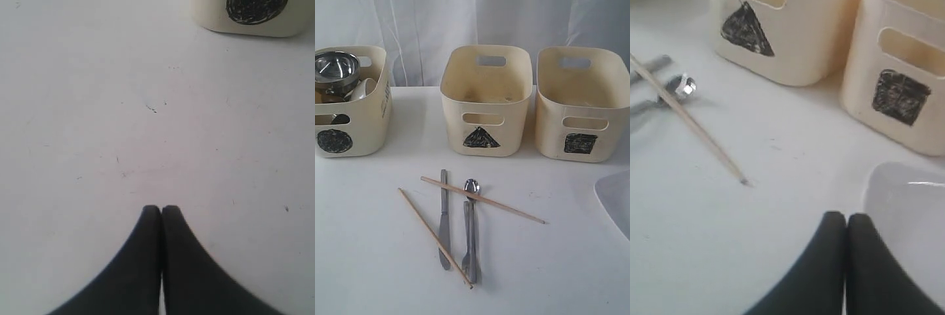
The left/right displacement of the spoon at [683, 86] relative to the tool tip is 165 mm to the left.
